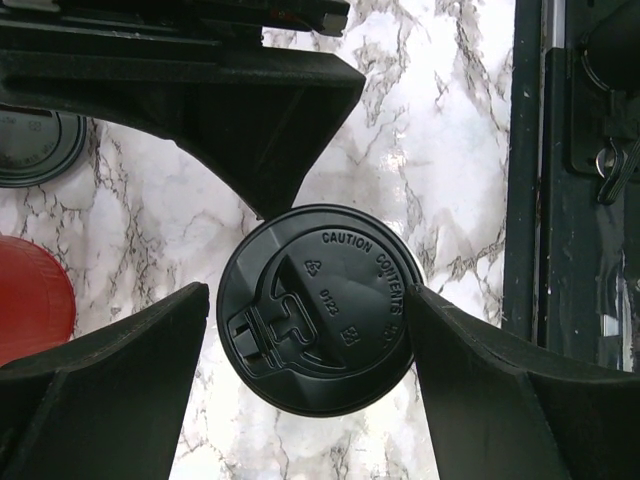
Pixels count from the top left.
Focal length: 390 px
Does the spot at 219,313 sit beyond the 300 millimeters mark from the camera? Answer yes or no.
no
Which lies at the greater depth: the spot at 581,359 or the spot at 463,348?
the spot at 581,359
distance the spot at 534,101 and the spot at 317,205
262 millimeters
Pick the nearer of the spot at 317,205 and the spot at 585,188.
the spot at 317,205
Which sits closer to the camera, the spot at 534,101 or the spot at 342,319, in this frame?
the spot at 342,319
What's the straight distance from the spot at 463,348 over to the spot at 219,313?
102 millimeters
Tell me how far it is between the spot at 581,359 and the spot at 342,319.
243 millimeters
